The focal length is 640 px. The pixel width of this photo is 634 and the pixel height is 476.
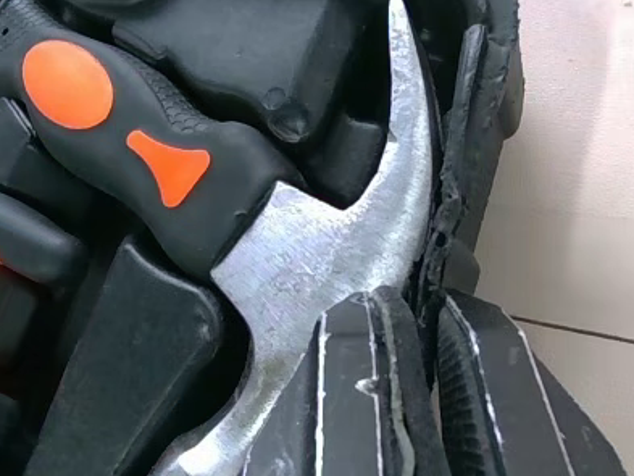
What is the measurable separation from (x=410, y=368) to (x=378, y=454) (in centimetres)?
1.5

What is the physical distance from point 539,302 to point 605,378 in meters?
0.017

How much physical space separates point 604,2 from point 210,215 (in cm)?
9.1

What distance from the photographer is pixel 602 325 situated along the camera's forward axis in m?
0.109

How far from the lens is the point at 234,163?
11.7 centimetres

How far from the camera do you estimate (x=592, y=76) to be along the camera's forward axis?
12.5cm

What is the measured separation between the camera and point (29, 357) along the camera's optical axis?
14.0cm

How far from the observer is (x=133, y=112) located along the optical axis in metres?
0.129

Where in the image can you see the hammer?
(315, 246)

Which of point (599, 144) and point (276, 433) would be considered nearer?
point (276, 433)

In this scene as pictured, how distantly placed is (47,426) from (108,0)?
0.313 ft

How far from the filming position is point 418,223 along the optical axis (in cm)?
9.7

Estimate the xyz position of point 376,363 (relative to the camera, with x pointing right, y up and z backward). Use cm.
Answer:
(0.7, -1.4, -7.3)

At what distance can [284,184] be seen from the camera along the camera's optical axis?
0.373 feet

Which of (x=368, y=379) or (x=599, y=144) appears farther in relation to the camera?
(x=599, y=144)

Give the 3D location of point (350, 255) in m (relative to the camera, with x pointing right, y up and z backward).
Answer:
(0.005, -0.003, -0.099)

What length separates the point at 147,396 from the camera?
11.7 centimetres
